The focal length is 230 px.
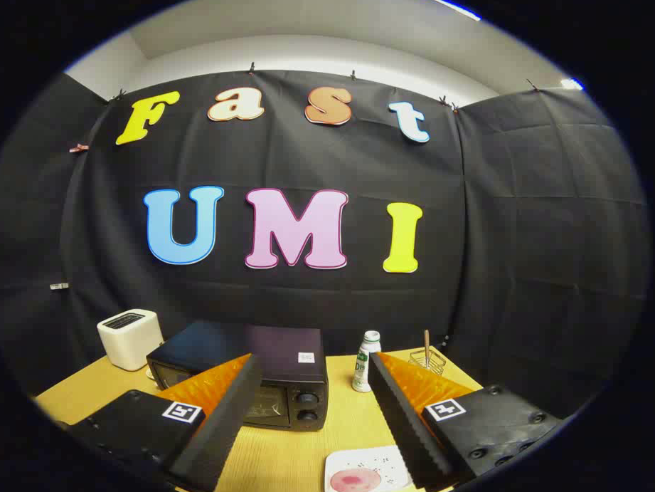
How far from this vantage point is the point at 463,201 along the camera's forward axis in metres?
0.933

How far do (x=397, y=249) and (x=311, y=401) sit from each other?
28.20 inches

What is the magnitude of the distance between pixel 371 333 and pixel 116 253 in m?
1.013

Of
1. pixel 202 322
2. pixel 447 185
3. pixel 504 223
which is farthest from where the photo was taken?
pixel 447 185

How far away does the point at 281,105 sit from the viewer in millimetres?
811

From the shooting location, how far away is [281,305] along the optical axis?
31.48 inches

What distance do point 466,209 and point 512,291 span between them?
46.3 cm

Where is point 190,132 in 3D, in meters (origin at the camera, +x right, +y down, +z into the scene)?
(-0.566, -0.567, 0.749)

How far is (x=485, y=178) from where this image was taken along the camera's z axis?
835 mm

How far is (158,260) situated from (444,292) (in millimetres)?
1193

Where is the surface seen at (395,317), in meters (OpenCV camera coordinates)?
(0.277, 0.330, 0.876)

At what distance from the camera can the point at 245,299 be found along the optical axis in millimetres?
778

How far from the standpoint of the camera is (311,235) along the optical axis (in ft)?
2.712

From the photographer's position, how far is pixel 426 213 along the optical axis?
35.50 inches

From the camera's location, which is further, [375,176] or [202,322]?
[375,176]

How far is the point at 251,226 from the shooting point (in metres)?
0.791

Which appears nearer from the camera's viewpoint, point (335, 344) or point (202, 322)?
point (202, 322)
